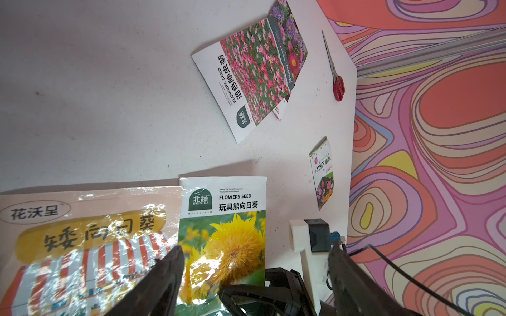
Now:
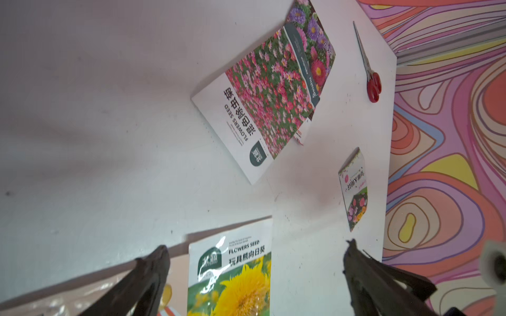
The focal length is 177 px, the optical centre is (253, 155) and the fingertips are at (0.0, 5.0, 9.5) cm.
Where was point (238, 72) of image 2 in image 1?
[230, 44]
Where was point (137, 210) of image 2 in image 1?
[140, 138]
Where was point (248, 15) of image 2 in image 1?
[239, 1]
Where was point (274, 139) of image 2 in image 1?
[257, 108]
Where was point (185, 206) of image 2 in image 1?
[181, 145]
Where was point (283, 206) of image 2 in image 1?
[262, 170]
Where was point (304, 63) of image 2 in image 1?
[282, 51]
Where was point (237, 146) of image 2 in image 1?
[227, 105]
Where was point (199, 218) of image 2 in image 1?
[192, 160]
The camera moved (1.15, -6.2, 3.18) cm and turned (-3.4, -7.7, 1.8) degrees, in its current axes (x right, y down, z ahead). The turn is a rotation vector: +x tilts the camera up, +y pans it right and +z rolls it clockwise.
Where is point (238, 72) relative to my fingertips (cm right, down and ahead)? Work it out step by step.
In image 1: (230, 44)
Lens distortion: small, but non-square pixels can throw off triangulation
Estimated depth ≈ 18.8 cm
Right of the camera ≈ -1.6 cm
Down from the camera ≈ -8.3 cm
Offset = (right, down, depth) - fingertips = (-1.6, -8.3, 18.8) - (0.0, 5.0, 9.5) = (-1.6, -13.3, 9.3) cm
Would closing now pinch that exact spot? no
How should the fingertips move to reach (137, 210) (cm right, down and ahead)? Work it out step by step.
In image 1: (140, 138)
Lens distortion: small
Corrected for the turn = (140, 138) rotated by (3.4, 7.7, -1.8) degrees = (170, 132)
Parallax in y = 132 - 210 = -78 px
Pixels from centre = 132 - 155 = -23 px
Depth = (focal length * move down - pixels from centre * move ahead) / parallax = (177 * (-6.2) - (-23) * 3.18) / (-78) = (-1097.4 - (-73.14)) / (-78) = -1024.26 / (-78) = 13.1 cm
Right of the camera ≈ -8.6 cm
Down from the camera ≈ 3.9 cm
Offset = (right, down, depth) - fingertips = (-8.6, 3.9, 13.1) - (0.0, 5.0, 9.5) = (-8.6, -1.1, 3.6) cm
Would closing now pinch that exact spot? no
